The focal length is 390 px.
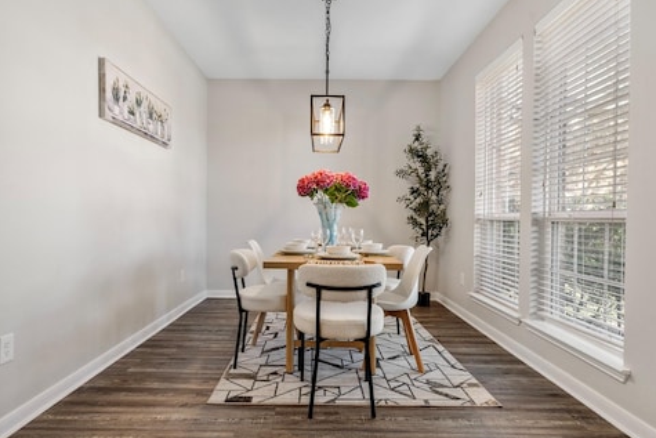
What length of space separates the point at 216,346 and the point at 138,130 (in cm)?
186

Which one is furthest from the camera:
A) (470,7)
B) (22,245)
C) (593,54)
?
(470,7)

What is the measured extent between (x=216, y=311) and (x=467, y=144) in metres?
3.32

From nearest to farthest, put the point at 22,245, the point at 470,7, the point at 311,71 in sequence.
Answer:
the point at 22,245 → the point at 470,7 → the point at 311,71

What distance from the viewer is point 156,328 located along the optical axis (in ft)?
11.6

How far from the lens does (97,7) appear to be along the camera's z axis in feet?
8.35

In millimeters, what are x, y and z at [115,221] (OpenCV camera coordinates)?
(-1558, 19, 2829)

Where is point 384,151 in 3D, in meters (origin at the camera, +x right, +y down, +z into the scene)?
(0.74, -0.89, 5.15)

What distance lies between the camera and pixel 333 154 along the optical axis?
5137mm

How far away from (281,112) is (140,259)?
2704 mm

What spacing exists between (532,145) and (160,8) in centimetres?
324

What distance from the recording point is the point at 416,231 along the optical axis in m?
5.08

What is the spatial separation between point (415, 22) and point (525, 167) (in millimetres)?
1673

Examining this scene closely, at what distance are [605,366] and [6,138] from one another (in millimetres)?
3208

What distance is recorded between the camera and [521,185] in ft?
10.1

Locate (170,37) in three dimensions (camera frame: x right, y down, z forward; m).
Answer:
(-1.57, -1.80, 3.83)

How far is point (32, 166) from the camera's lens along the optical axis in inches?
78.1

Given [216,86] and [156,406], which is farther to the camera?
[216,86]

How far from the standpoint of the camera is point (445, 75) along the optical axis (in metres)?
4.95

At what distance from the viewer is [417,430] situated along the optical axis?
1983 mm

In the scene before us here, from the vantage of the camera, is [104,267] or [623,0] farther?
[104,267]

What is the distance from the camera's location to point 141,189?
3.28 metres
